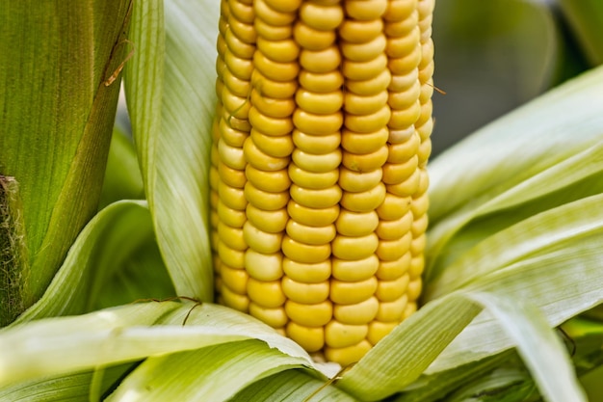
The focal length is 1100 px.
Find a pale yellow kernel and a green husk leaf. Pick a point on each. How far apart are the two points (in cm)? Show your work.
Pale yellow kernel: at (312, 214), depth ~ 22.0 cm
Green husk leaf: at (95, 260), depth ~ 23.9 cm
Offset across the image ~ 4.8 cm
Depth offset = 23.9 - 22.0 = 1.9 cm
Straight-line distance = sqrt(offset across the image**2 + depth offset**2) = sqrt(4.8**2 + 1.9**2) = 5.2 cm
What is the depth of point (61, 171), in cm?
21.3
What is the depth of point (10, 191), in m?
0.210
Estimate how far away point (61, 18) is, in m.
0.200
